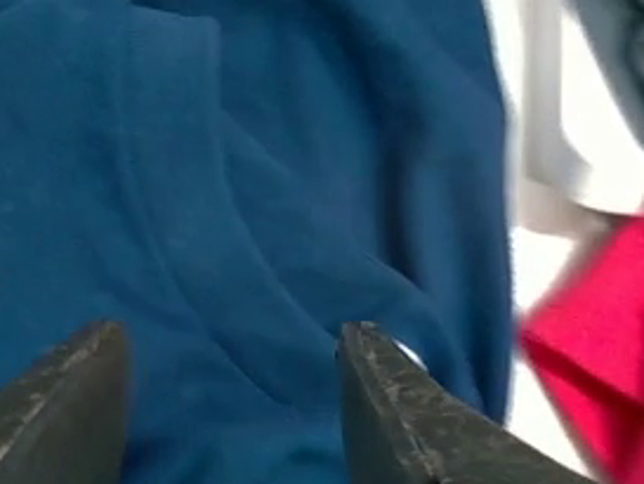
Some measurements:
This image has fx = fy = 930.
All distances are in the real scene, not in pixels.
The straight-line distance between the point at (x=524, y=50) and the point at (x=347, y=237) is 10.6 centimeters.
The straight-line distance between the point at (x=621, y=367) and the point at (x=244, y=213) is 13.6 centimeters.
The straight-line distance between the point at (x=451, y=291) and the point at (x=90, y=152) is 11.0 centimeters.
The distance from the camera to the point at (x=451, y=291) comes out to 26.2 centimeters.
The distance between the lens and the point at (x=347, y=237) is 23.3 centimeters.
